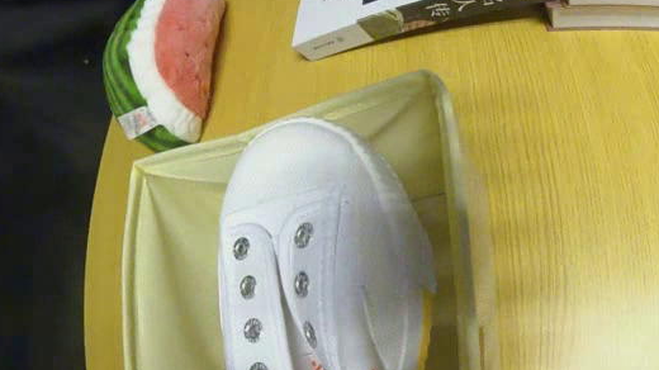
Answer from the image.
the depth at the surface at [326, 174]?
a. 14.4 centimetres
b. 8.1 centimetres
a
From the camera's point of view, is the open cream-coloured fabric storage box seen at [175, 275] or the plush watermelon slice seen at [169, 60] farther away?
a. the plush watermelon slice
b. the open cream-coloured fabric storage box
a
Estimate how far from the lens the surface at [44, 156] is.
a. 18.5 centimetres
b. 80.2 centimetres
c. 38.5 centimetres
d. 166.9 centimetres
b
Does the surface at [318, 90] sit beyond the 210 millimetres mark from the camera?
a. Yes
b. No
a
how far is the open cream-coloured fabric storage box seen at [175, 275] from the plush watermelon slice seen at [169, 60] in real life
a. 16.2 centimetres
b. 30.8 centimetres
b
